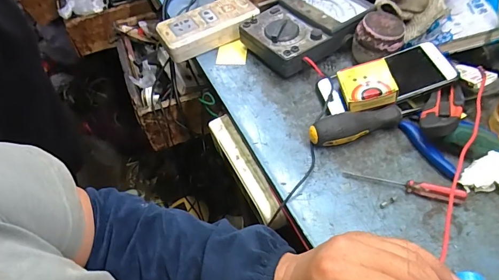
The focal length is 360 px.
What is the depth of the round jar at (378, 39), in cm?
47.7
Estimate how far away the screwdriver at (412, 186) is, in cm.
37.6
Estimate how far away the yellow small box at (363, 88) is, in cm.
42.5
